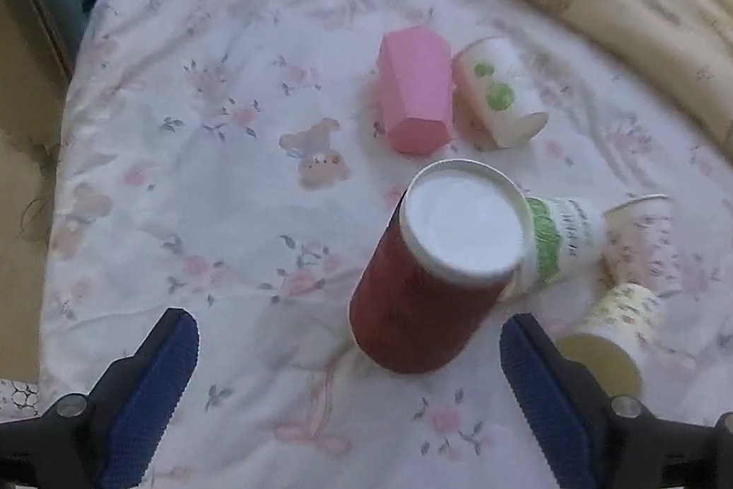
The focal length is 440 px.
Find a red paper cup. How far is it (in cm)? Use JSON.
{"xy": [452, 245], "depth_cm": 17.2}
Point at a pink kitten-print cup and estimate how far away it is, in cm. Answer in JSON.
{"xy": [641, 252], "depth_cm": 25.5}
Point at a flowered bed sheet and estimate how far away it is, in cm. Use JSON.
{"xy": [232, 182], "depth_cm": 32.5}
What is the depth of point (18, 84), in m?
0.650
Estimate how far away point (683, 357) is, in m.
0.252
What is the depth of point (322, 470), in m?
0.223
